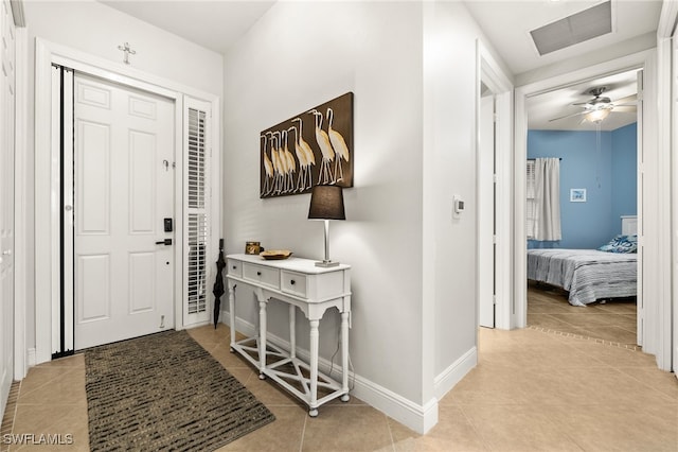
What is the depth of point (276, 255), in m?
2.148
